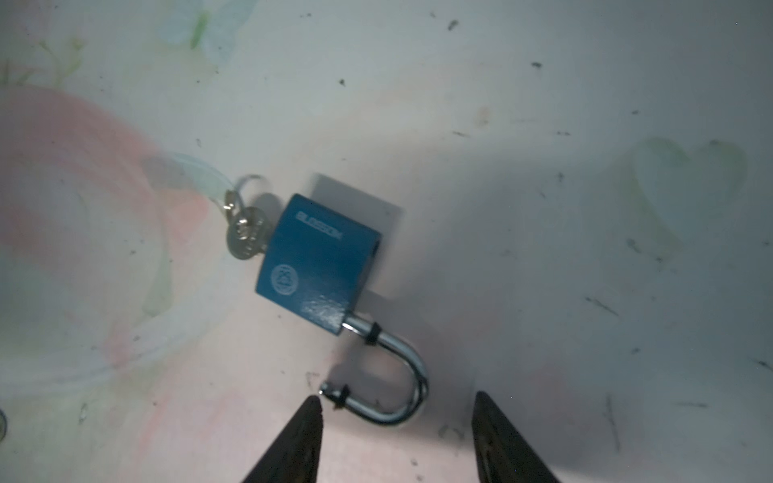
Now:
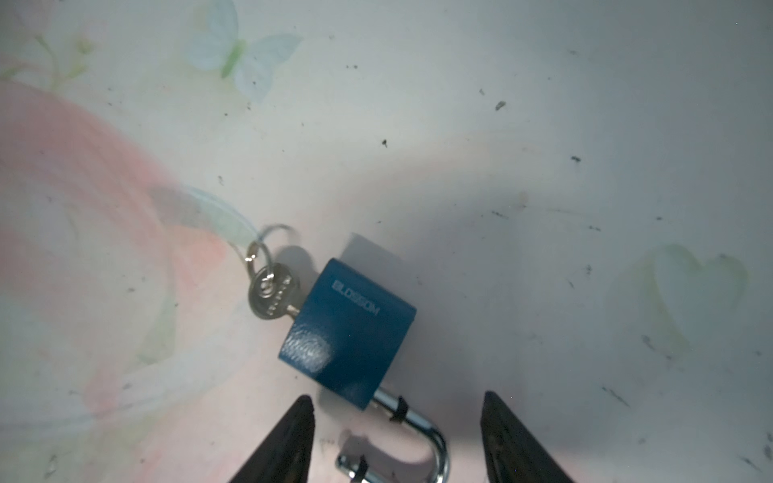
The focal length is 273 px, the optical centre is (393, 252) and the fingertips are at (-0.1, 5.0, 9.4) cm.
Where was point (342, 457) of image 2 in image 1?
[324, 385]
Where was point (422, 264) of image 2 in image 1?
[388, 194]
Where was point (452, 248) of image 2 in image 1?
[415, 174]
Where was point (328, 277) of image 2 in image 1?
[291, 209]
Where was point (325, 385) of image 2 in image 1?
[300, 315]
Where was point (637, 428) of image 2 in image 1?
[628, 337]
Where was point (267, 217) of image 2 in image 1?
[240, 169]
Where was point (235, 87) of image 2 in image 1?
[204, 55]
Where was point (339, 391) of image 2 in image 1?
[313, 320]
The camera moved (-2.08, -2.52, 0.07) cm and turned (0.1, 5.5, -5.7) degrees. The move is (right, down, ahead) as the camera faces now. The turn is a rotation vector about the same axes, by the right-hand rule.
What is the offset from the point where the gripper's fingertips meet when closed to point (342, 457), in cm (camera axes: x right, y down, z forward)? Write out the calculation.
Match in image 1: (324, 385)
Lens distortion: small
Corrected for the turn = (324, 385) rotated by (-0.1, -5.5, 5.7) degrees = (282, 381)
Parallax in y = 381 - 457 = -76 px
Pixels from centre = 381 - 252 = 129 px
Depth = (focal length * move down - pixels from centre * move ahead) / parallax = (273 * (-2.52) - 129 * 0.07) / (-76) = (-687.96 - 9.03) / (-76) = -696.99 / (-76) = 9.2 cm
Right of the camera ≈ -1.7 cm
Down from the camera ≈ 6.5 cm
From the fingertips = (right, down, depth) - fingertips = (-1.7, 6.5, 9.2) - (-0.1, 5.0, 9.4) = (-1.6, 1.5, -0.2) cm
Would the fingertips close on that exact spot? maybe
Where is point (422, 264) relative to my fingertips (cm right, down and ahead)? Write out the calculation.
Match in image 1: (388, 194)
Lens distortion: small
Corrected for the turn = (388, 194) rotated by (-0.1, -5.5, 5.7) degrees = (368, 193)
Parallax in y = 193 - 264 = -71 px
Pixels from centre = 193 - 252 = -59 px
Depth = (focal length * move down - pixels from centre * move ahead) / parallax = (273 * (-2.52) - (-59) * 0.07) / (-71) = (-687.96 - (-4.13)) / (-71) = -683.83 / (-71) = 9.6 cm
Right of the camera = (x - centre x) * depth / focal length = (422 - 393) * 9.6 / 273 = 1.0 cm
Down from the camera = (y - centre y) * depth / focal length = (264 - 252) * 9.6 / 273 = 0.4 cm
From the fingertips = (right, down, depth) - fingertips = (1.0, 0.4, 9.6) - (-0.1, 5.0, 9.4) = (1.1, -4.6, 0.2) cm
Would the fingertips close on that exact spot? no
